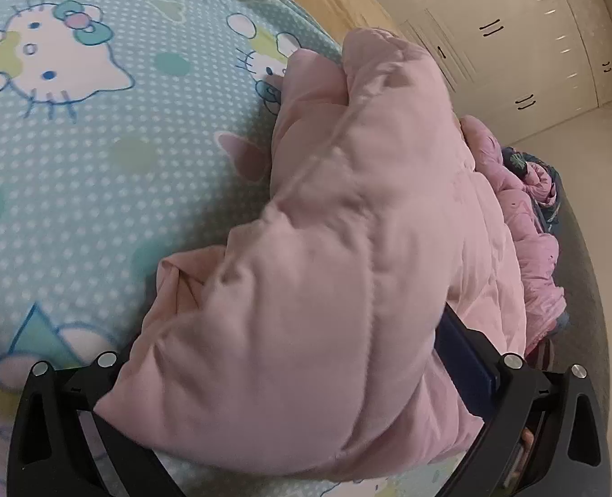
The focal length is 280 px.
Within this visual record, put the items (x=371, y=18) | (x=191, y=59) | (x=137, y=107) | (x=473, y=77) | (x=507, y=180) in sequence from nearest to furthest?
(x=137, y=107) < (x=191, y=59) < (x=371, y=18) < (x=507, y=180) < (x=473, y=77)

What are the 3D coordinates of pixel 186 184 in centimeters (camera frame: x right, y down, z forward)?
(-5.7, -2.9, 12.0)

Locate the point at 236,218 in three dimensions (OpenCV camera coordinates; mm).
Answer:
(-35, -15, 136)

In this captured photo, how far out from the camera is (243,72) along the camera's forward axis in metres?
0.17

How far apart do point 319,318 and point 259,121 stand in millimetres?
145

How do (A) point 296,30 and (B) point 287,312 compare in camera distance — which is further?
(A) point 296,30

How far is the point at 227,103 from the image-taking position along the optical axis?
15.0 centimetres

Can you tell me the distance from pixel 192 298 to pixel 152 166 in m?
0.06

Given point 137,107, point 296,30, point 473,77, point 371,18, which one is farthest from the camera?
point 473,77

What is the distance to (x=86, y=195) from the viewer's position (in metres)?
0.09

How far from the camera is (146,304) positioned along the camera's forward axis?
0.10m

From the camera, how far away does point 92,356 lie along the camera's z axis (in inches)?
2.87

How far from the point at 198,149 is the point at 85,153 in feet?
0.20

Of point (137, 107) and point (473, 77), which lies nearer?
point (137, 107)

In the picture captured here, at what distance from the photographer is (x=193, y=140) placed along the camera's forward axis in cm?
12.9

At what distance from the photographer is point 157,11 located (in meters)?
0.12

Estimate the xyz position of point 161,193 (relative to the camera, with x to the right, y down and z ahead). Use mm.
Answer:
(-64, -23, 111)

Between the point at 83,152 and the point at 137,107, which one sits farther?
the point at 137,107

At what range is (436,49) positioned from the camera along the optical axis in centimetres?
170.9

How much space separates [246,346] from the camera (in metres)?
0.06

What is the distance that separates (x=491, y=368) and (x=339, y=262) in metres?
0.06

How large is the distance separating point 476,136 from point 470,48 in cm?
122.6

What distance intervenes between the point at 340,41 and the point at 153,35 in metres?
0.30
